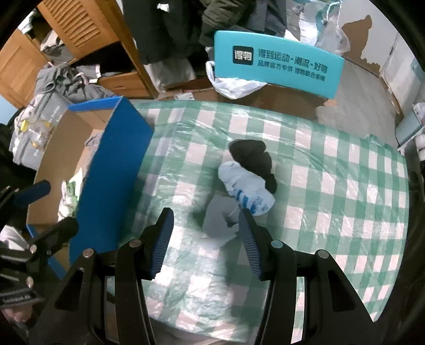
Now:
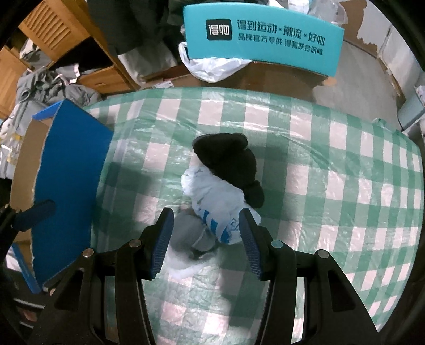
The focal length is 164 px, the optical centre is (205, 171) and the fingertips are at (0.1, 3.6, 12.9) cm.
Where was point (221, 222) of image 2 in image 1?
[250, 198]
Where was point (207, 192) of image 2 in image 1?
[239, 179]
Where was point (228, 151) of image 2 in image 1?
[254, 152]
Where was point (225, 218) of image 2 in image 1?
[253, 195]
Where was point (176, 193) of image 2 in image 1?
[211, 182]
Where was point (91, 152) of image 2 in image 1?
[136, 145]
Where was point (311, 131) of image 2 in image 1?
[311, 142]
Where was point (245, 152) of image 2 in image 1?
[265, 154]
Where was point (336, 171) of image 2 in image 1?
[329, 172]
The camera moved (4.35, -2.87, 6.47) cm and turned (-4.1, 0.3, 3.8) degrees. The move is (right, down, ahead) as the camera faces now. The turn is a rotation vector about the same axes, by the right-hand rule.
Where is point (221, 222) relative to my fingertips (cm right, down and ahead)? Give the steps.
In image 1: (250, 198)
Lens distortion: small
Without the rotation = (250, 198) rotated by (4.1, -0.3, -3.8) degrees = (250, 183)
Disparity in y = 183 - 222 = -39 px
Pixels from centre = 183 - 171 = 12 px
Depth = (focal length * move down - pixels from centre * move ahead) / disparity = (164 * (-2.87) - 12 * 6.47) / (-39) = (-470.68 - 77.64) / (-39) = -548.32 / (-39) = 14.1 cm
Right of the camera = (x - centre x) * depth / focal length = (221 - 205) * 14.1 / 164 = 1.4 cm
Down from the camera = (y - centre y) * depth / focal length = (222 - 171) * 14.1 / 164 = 4.4 cm
Offset = (right, down, depth) - fingertips = (1.4, 4.4, 14.1) - (0.1, 3.6, 12.9) = (1.3, 0.8, 1.2) cm
Between the fingers? maybe
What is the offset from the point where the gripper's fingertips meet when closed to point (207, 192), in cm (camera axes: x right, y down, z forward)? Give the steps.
In image 1: (239, 179)
Lens distortion: small
Without the rotation = (239, 179) rotated by (4.1, -0.3, -3.8) degrees = (238, 165)
Disparity in x = 238 - 207 = 31 px
Pixels from centre = 238 - 205 = 33 px
Depth = (focal length * move right - pixels from centre * move ahead) / disparity = (164 * 4.35 - 33 * 6.47) / 31 = (713.4 - 213.51) / 31 = 499.89 / 31 = 16.1 cm
Right of the camera = (x - centre x) * depth / focal length = (207 - 205) * 16.1 / 164 = 0.2 cm
Down from the camera = (y - centre y) * depth / focal length = (192 - 171) * 16.1 / 164 = 2.1 cm
Offset = (right, down, depth) - fingertips = (0.2, 2.1, 16.1) - (0.1, 3.6, 12.9) = (0.1, -1.5, 3.2) cm
Between the fingers? no
